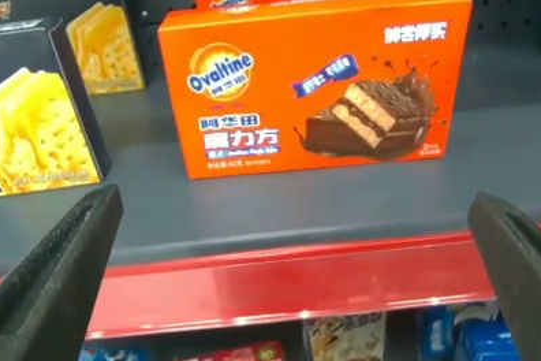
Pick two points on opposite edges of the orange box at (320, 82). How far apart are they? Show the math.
Physical size: about 16.8 cm
Edge pixels: (171, 97), (459, 69)
Size in the image = sqrt((459 - 171)^2 + (97 - 69)^2) = 289 px
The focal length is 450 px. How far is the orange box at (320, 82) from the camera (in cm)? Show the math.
Distance = focal length * physical size / size in the image = 450 * 16.8 / 289 = 26.2 cm
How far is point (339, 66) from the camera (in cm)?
25.6
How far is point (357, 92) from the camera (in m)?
0.266
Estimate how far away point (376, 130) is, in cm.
28.3
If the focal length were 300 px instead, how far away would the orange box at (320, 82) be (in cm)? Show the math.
Distance = focal length * physical size / size in the image = 300 * 16.8 / 289 = 17.4 cm
